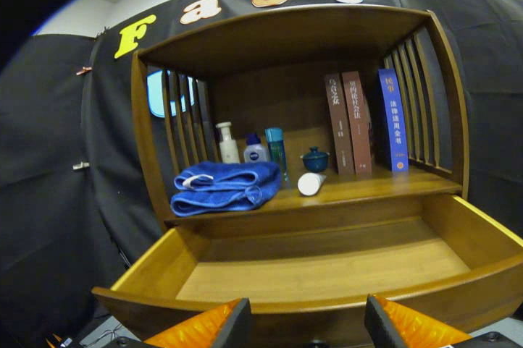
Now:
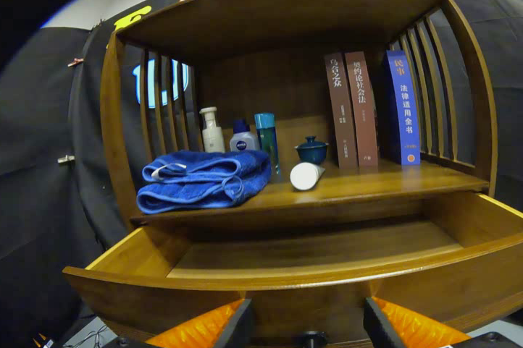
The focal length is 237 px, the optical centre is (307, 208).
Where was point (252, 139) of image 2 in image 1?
[263, 151]
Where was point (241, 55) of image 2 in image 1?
[249, 72]
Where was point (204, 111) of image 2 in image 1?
[220, 126]
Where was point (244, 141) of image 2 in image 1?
[256, 152]
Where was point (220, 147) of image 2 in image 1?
[236, 158]
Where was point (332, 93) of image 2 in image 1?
[331, 110]
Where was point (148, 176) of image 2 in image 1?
[179, 185]
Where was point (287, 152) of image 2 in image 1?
[293, 161]
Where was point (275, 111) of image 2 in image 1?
[282, 125]
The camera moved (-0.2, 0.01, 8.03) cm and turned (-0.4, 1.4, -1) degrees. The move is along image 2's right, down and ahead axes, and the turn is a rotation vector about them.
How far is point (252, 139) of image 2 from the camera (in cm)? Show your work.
In image 1: (263, 151)
Lens distortion: too large to triangulate
Estimated depth ≈ 47.3 cm
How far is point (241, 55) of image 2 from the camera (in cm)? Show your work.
In image 1: (249, 72)
Lens distortion: too large to triangulate
Estimated depth ≈ 48.6 cm
